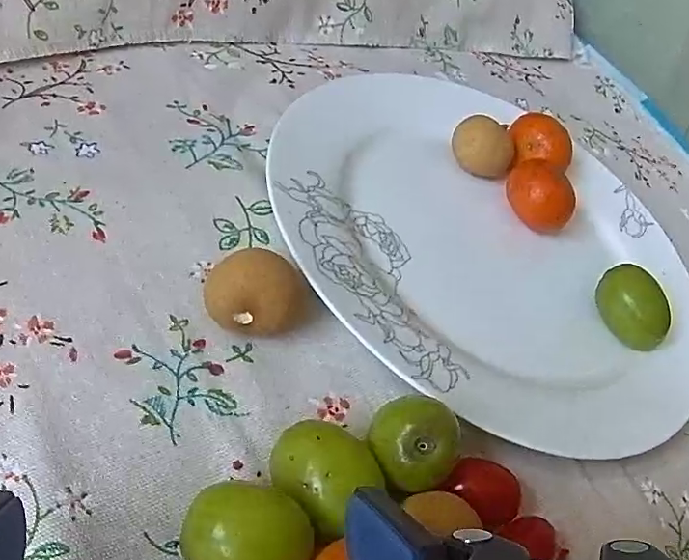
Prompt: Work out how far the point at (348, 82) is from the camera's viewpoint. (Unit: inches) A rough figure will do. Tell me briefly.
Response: Its depth is about 13 in.

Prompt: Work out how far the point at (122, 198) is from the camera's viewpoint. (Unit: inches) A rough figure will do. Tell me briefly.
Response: Its depth is about 10 in.

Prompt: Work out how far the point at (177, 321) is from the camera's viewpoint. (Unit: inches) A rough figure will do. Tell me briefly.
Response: Its depth is about 9 in.

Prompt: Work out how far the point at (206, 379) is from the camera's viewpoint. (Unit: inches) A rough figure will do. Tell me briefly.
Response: Its depth is about 8 in.

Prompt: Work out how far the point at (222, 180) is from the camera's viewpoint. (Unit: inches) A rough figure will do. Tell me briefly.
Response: Its depth is about 11 in.

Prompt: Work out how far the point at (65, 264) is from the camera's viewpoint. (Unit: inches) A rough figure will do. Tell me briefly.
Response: Its depth is about 9 in.

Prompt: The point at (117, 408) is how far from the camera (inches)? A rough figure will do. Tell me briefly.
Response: I'd say 8 in.

